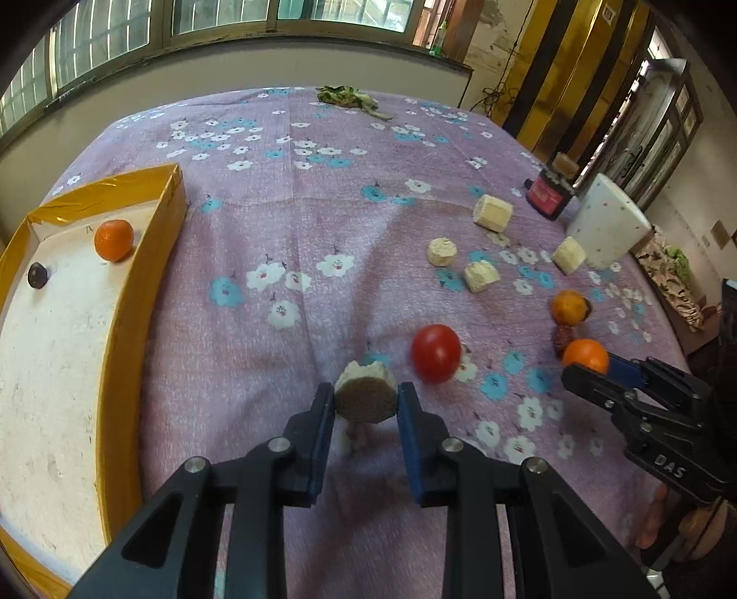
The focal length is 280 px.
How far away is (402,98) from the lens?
1.553 ft

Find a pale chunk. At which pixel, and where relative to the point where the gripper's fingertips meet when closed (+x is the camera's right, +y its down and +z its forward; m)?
(366, 399), offset (0.001, -0.001, -0.017)

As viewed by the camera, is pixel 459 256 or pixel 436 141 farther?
pixel 436 141

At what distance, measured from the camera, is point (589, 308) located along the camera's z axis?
0.204m

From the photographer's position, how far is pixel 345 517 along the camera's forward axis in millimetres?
111

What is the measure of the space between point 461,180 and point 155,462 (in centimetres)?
38.9

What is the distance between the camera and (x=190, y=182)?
216 mm

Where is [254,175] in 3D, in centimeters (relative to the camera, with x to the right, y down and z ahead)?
(-10.6, -13.6, 23.4)

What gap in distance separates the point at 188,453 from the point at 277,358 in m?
0.073

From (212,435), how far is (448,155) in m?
0.413

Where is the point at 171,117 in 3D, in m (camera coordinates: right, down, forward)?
(-0.309, -0.320, 0.289)

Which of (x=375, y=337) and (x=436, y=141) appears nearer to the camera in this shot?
(x=375, y=337)

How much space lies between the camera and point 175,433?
0.114 metres

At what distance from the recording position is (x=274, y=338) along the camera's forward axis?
0.154 meters

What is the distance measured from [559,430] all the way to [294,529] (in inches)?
7.23

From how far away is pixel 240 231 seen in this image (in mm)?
191

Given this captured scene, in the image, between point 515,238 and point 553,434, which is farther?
point 515,238

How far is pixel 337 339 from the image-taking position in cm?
16.1

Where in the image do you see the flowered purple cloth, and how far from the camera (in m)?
[295, 221], 0.207 m

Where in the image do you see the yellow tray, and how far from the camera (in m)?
(152, 258), 0.139 m
